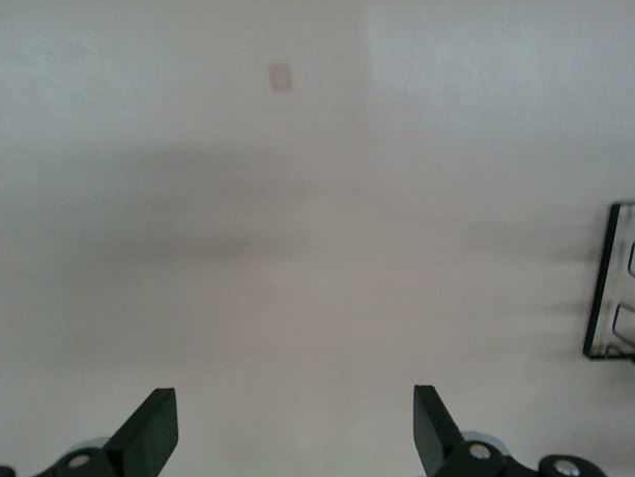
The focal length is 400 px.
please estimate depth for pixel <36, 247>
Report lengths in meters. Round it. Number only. 0.52
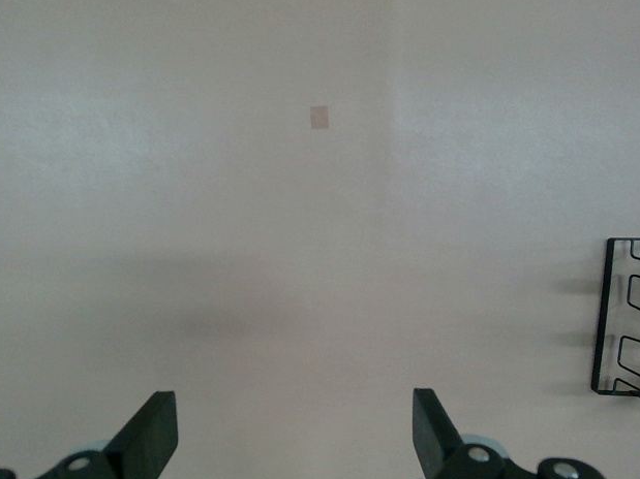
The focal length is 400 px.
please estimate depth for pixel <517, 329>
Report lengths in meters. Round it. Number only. 0.57
